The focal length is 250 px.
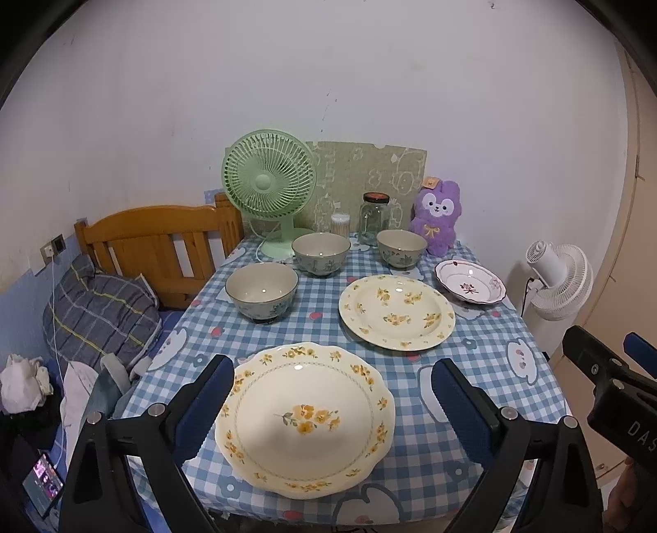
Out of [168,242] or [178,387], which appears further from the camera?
[168,242]

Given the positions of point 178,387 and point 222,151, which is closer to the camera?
point 178,387

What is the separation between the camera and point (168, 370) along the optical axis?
0.33 metres

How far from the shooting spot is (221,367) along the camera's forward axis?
0.10 metres

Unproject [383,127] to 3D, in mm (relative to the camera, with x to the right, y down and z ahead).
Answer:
(145, -439, 587)

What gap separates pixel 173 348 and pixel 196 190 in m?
0.56

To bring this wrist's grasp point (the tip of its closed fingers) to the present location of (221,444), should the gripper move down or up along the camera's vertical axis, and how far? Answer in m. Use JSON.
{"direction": "down", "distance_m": 0.140}

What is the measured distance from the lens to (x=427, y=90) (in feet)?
1.66

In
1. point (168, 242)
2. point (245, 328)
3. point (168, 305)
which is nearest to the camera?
point (245, 328)

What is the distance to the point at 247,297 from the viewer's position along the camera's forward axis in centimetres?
44.1

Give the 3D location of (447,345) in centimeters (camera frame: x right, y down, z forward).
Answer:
(19.7, 10.0, 38.7)

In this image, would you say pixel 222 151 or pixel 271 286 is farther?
pixel 222 151

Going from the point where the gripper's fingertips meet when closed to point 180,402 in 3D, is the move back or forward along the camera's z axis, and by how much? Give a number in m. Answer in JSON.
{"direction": "back", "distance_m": 0.060}

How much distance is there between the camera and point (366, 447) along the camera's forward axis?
0.24 meters

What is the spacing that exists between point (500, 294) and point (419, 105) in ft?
1.77

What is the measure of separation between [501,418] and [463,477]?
0.25 m

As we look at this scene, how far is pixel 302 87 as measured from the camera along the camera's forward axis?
527 millimetres

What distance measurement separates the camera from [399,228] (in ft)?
2.48

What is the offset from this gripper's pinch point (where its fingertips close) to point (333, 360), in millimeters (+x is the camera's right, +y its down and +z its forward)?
(3, 67, 207)

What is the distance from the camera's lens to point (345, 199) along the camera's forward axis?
71.6cm

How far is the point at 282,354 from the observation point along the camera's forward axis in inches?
13.36

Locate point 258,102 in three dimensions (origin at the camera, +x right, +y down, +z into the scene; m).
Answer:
(-0.205, -0.519, 0.550)

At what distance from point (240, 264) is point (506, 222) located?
33.83 inches

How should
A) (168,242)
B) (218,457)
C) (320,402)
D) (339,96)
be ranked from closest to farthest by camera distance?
1. (218,457)
2. (320,402)
3. (339,96)
4. (168,242)

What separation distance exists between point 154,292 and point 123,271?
0.22 meters

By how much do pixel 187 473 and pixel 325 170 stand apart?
2.436ft

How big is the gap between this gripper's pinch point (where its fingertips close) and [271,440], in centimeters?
20.1
